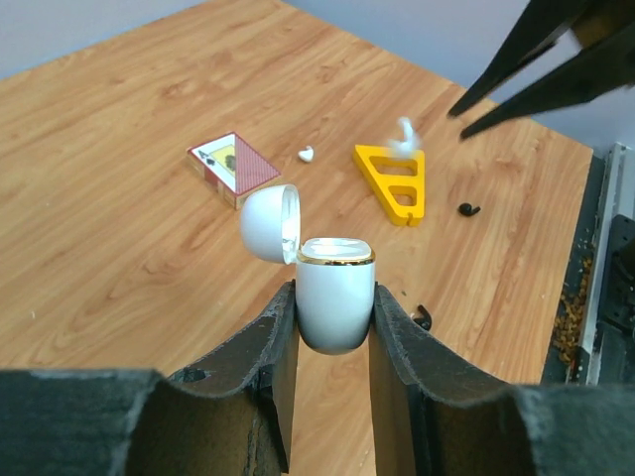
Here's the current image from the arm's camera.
Q1. Tell me the distance between the camera and the point at (100, 45).
A1. The point at (100, 45) lies at roughly 0.63 metres from the camera.

Q2. Using depth, how far is the point at (463, 75) from the point at (21, 361)?
A2. The Euclidean distance from the point at (463, 75) to the point at (21, 361) measures 0.78 metres.

Q3. how much farther is the point at (392, 153) compared to the point at (63, 318)
A3. From the viewpoint, the point at (392, 153) is farther than the point at (63, 318) by approximately 0.19 metres.

Q4. i need the depth for the point at (21, 361)
A4. The point at (21, 361) sits 0.34 metres from the camera.

